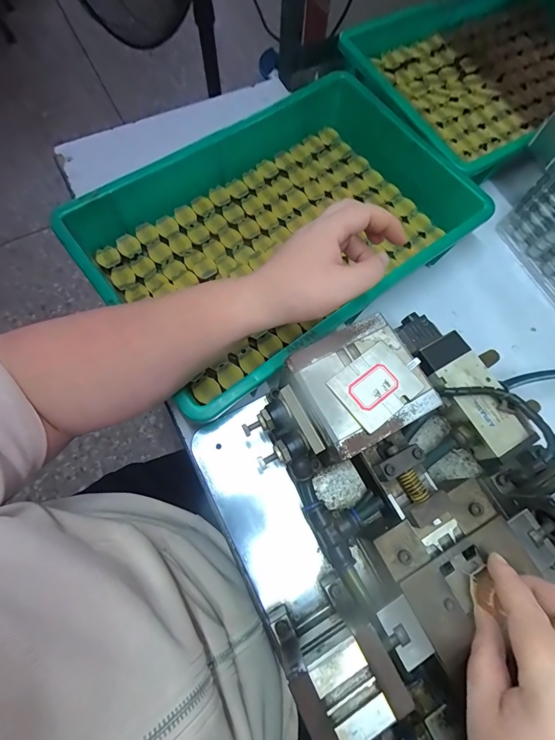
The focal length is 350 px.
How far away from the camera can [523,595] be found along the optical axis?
0.22 m

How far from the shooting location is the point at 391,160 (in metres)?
0.47

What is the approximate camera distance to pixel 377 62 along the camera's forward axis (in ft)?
1.71

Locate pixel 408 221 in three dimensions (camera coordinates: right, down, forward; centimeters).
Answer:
(17.4, -19.7, 46.6)

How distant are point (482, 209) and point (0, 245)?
175.8 cm

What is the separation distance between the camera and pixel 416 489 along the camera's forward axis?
275 mm

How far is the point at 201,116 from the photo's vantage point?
58.1cm

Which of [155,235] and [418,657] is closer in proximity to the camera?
[418,657]

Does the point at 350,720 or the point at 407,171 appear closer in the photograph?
the point at 350,720

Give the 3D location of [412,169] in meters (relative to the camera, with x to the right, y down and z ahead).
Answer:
(0.178, -0.265, 0.463)

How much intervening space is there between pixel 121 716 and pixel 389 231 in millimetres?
347

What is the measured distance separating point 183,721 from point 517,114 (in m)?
0.76

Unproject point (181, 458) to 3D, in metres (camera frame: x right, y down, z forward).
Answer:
(-0.142, 0.131, 0.520)

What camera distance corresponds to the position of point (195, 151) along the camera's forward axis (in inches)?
16.33

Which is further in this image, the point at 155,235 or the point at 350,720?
the point at 155,235

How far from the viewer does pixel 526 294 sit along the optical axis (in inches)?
18.41

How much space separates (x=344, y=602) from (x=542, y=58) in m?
0.81

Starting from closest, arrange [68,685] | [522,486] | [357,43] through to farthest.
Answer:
[68,685] → [522,486] → [357,43]

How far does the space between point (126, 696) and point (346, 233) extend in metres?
0.31

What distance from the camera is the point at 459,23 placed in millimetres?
555

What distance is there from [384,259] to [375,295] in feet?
0.25

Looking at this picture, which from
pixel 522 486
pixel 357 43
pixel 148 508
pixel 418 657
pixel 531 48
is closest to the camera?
pixel 418 657

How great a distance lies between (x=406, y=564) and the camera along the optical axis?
0.875 feet
